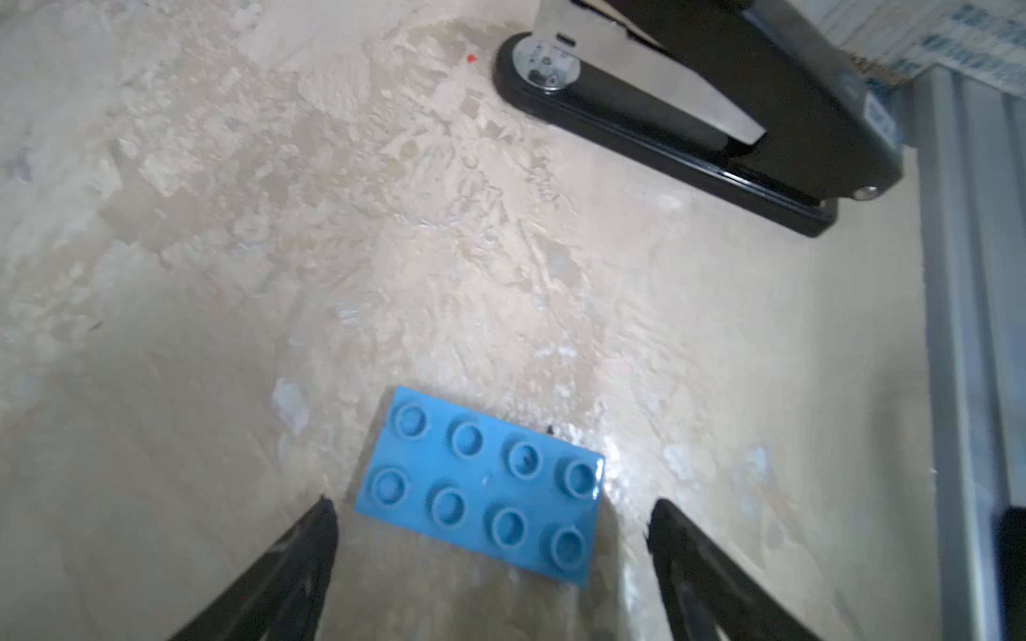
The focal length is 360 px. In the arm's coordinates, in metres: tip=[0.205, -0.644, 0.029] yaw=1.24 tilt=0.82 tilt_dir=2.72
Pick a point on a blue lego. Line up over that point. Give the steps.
Blue lego: pixel (482, 487)
Where the gripper would land: (488, 515)
Gap right in the picture: about -0.002 m
Gap up in the picture: about 0.007 m
Picture right, in the arm's axes = (cos(yaw), sin(yaw)) = (cos(1.24), sin(1.24)) = (0.325, 0.946)
Picture up, in the arm's axes = (-sin(yaw), cos(yaw)) = (-0.946, 0.325)
Move = gap right * picture right + gap up * picture up = -0.002 * (0.325, 0.946) + 0.007 * (-0.946, 0.325) = (-0.007, 0.000) m
Target = tip + move = (0.205, -0.644) + (-0.007, 0.000) = (0.198, -0.644) m
Distance to move = sqrt((-0.007)^2 + 0.000^2) = 0.007 m
Lined up before moving (within 0.02 m)? 0.007 < 0.02, so yes
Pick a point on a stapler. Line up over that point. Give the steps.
Stapler: pixel (693, 94)
Where the gripper would land: (488, 515)
Gap right in the picture: about 0.073 m
Gap up in the picture: about 0.129 m
Picture right, in the arm's axes = (cos(yaw), sin(yaw)) = (cos(1.24), sin(1.24)) = (0.325, 0.946)
Picture up, in the arm's axes = (-sin(yaw), cos(yaw)) = (-0.946, 0.325)
Move = gap right * picture right + gap up * picture up = 0.073 * (0.325, 0.946) + 0.129 * (-0.946, 0.325) = (-0.098, 0.111) m
Target = tip + move = (0.205, -0.644) + (-0.098, 0.111) = (0.107, -0.533) m
Distance to move = sqrt((-0.098)^2 + 0.111^2) = 0.148 m
Lined up before moving (within 0.02 m)? 0.148 >= 0.02, so no
